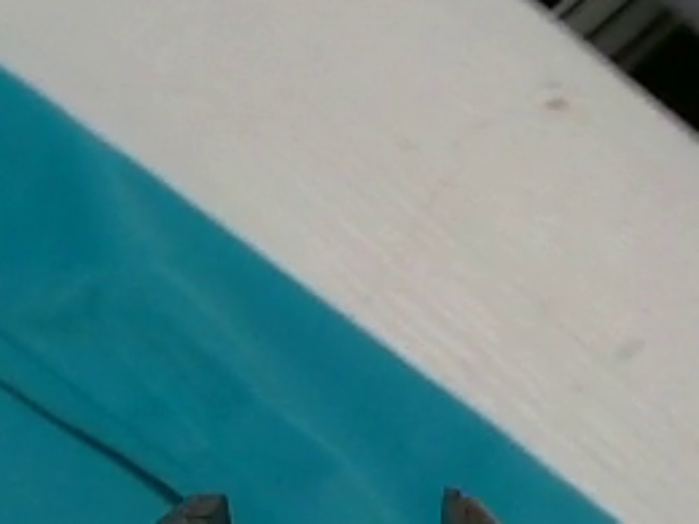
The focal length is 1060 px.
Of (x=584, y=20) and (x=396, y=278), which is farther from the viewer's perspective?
(x=584, y=20)

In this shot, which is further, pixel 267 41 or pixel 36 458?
pixel 267 41

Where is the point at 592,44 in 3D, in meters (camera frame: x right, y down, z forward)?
(0.078, -0.068, 0.345)

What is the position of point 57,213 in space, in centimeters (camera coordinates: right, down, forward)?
(-7.9, -1.2, 29.3)

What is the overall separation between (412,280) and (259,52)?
8.8 cm

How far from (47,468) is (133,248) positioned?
0.207 ft

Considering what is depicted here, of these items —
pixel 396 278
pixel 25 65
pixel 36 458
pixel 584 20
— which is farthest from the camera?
pixel 584 20

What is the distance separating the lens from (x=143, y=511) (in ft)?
0.866

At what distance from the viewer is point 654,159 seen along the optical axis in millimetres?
320

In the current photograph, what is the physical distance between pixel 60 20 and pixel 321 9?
79 millimetres

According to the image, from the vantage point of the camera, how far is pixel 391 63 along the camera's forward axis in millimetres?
331

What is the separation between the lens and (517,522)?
0.852 feet

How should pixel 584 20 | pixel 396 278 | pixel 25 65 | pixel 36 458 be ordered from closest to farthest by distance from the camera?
pixel 36 458 < pixel 396 278 < pixel 25 65 < pixel 584 20

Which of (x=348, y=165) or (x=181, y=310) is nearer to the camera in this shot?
(x=181, y=310)

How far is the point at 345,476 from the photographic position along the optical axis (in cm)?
26.2

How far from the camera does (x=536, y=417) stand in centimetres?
28.3

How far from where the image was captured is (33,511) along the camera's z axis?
0.263 meters

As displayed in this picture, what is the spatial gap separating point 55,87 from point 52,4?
0.099ft

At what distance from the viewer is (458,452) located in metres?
0.266

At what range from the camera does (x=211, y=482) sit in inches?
10.20

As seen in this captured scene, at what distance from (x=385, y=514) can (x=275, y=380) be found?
4.5cm

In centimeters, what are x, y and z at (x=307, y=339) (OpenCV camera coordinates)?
(-1.1, 2.1, 28.0)

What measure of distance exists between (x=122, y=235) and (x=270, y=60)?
0.076 metres
